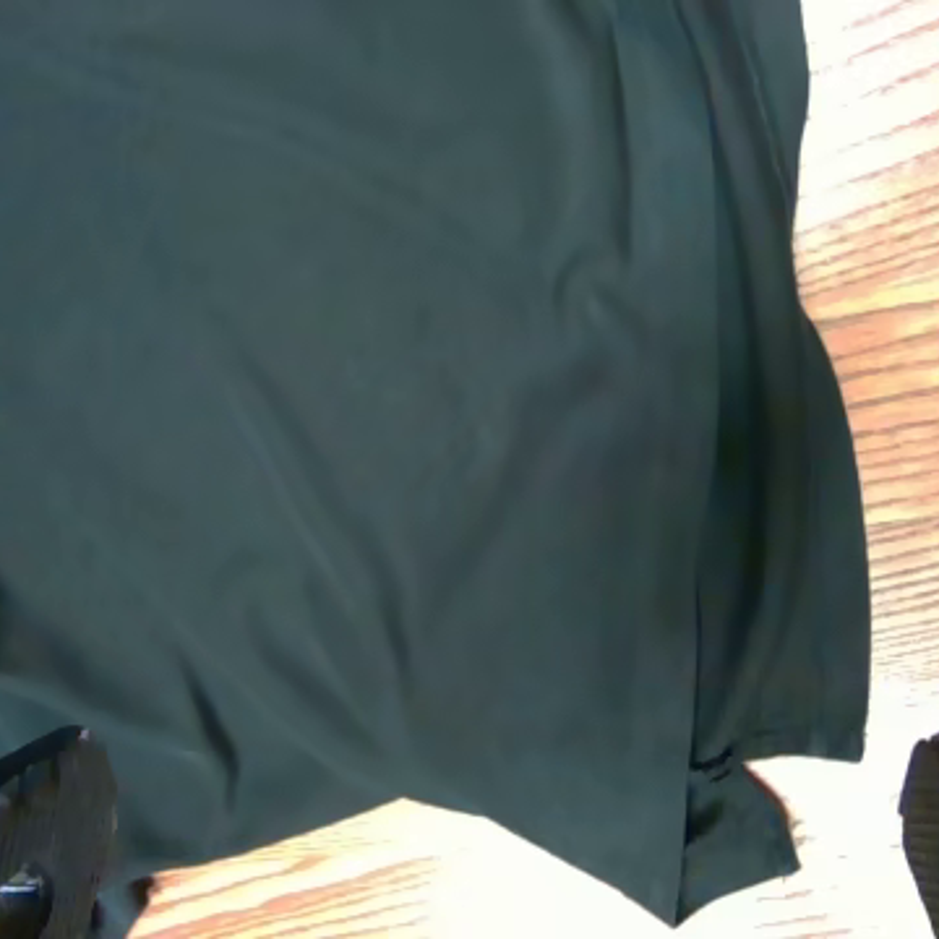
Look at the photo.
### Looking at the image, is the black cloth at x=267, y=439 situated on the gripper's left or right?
Should be left.

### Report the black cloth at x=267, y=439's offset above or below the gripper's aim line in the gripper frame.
The gripper should go 4.6 cm down.

